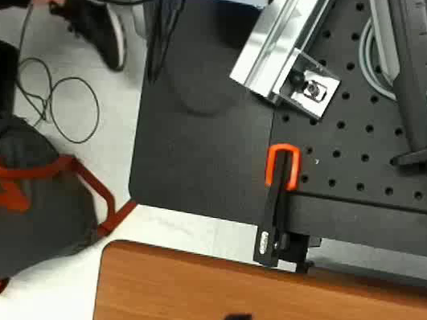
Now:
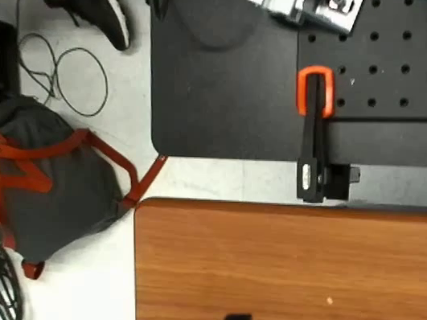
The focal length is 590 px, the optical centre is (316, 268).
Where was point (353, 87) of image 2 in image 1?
[317, 166]
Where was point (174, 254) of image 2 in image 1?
[133, 296]
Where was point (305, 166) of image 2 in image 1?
[263, 232]
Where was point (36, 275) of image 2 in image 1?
out of view
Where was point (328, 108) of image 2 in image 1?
[292, 182]
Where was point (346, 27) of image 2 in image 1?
[317, 114]
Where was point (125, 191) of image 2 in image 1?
[100, 220]
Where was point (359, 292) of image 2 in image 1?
out of view
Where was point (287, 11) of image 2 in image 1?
[265, 93]
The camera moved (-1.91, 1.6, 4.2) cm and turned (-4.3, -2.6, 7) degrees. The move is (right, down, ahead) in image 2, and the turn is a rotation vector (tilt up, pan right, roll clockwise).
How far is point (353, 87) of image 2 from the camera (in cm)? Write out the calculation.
Match in image 1: (317, 166)
Lens distortion: small
With the camera's turn undone = (317, 166) rotated by (4.3, 2.6, -7) degrees = (329, 119)
Disparity in y = 119 - 87 = 32 px
Pixels from centre = 119 - 268 = -149 px
Depth = (focal length * move down - pixels from centre * move ahead) / disparity = (590 * 1.6 - (-149) * 4.2) / 32 = (944 - (-625.8)) / 32 = 1569.8 / 32 = 49.1 cm
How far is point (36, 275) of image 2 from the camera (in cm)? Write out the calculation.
Match in image 1: out of view, so can't triangulate
Estimated depth ≈ 144.8 cm
